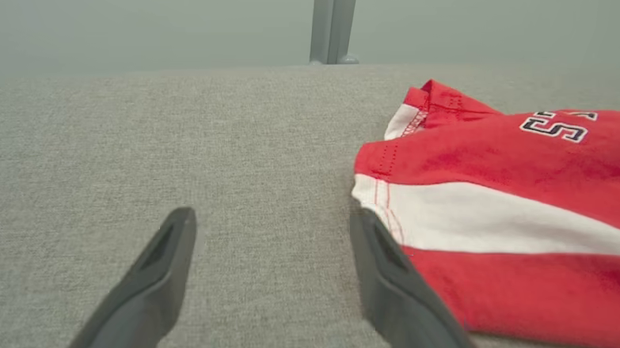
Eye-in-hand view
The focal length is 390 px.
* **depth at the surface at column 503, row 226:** 0.168 meters
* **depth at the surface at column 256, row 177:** 0.216 meters
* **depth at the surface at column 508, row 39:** 0.750 meters
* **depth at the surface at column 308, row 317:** 0.153 meters
